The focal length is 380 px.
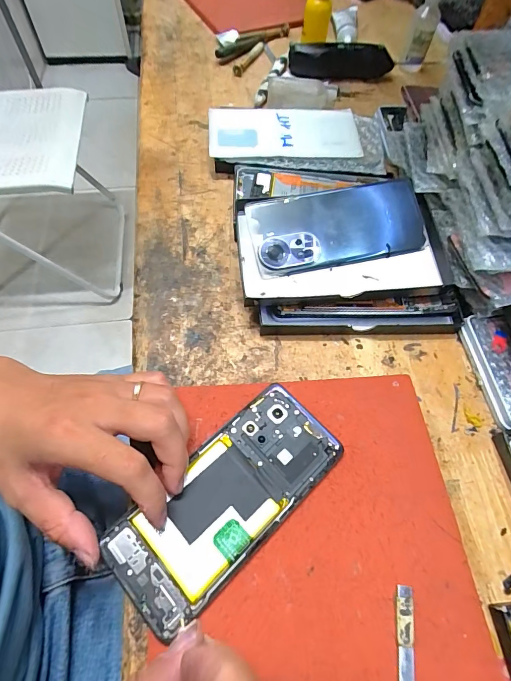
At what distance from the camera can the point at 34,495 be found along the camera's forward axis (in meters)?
0.226

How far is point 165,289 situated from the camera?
0.339 m

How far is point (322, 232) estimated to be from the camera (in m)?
0.331

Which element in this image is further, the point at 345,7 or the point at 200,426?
the point at 345,7

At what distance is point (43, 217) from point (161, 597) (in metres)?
1.298

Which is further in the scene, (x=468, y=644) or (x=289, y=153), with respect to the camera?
(x=289, y=153)

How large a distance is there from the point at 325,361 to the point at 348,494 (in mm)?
105

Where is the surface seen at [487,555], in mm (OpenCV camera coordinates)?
(155, 144, 251)

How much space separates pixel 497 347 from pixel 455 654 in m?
0.213

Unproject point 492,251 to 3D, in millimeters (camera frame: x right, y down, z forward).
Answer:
(179, -68, 283)

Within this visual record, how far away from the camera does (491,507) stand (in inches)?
10.45

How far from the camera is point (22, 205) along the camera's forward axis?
3.961ft

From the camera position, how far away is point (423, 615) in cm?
22.8

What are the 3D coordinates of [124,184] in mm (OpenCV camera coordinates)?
(-452, -537, 1292)

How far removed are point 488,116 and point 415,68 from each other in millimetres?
300

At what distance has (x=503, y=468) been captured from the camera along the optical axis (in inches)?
10.98

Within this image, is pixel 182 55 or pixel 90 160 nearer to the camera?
pixel 182 55

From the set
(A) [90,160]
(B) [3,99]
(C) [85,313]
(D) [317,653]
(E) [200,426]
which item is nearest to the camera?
(D) [317,653]

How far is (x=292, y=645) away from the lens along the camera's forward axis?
218mm

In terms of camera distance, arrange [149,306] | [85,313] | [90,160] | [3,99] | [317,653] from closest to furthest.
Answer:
1. [317,653]
2. [149,306]
3. [3,99]
4. [85,313]
5. [90,160]

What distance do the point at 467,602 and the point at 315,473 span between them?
119 mm

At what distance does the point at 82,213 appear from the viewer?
1.241 meters

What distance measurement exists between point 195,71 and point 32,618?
634 millimetres
